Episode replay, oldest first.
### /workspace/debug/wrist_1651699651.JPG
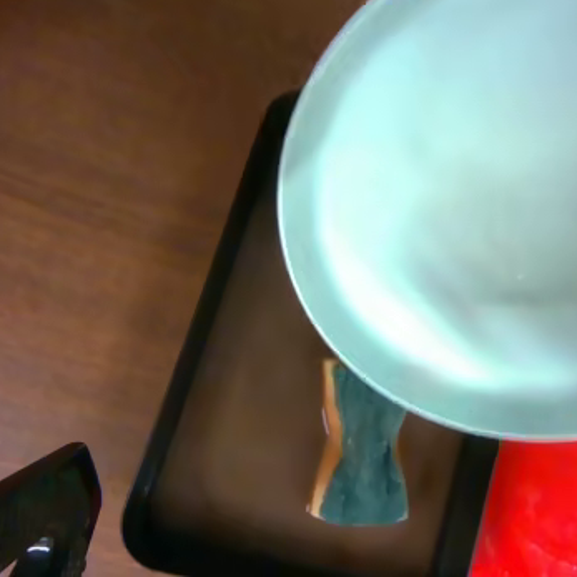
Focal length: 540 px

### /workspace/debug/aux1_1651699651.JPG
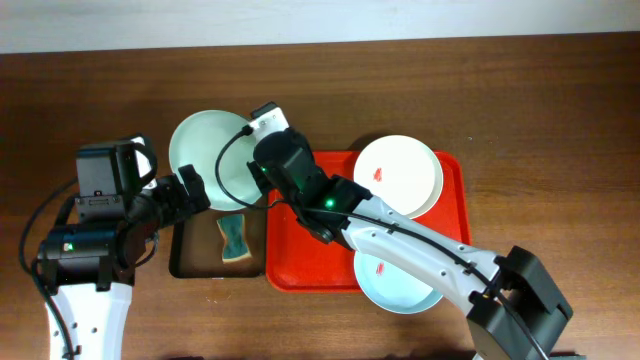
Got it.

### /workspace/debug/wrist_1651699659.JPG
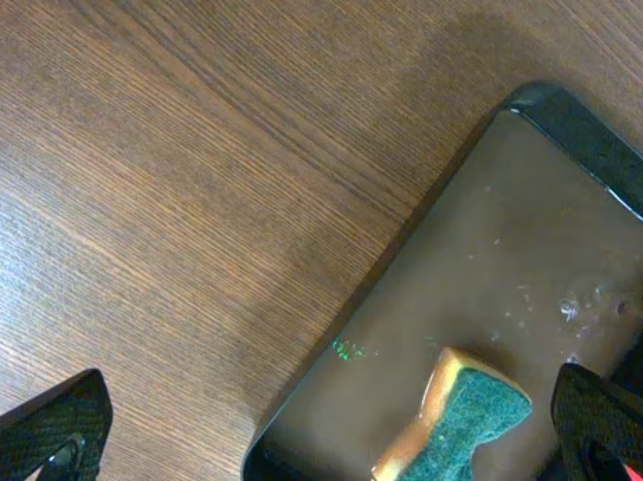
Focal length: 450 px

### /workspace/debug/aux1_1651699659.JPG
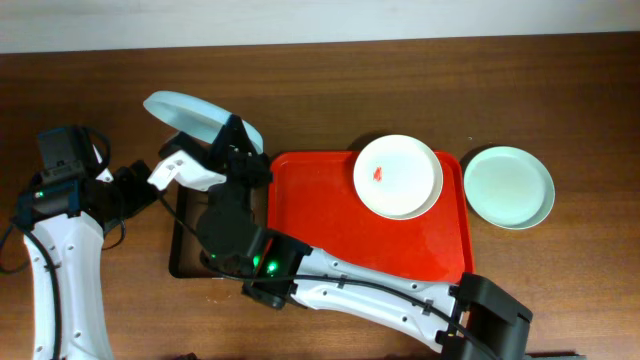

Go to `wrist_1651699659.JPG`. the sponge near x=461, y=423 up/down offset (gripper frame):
Down by 13.7 centimetres.
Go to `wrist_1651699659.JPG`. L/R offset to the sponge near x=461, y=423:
Right by 7.3 centimetres.
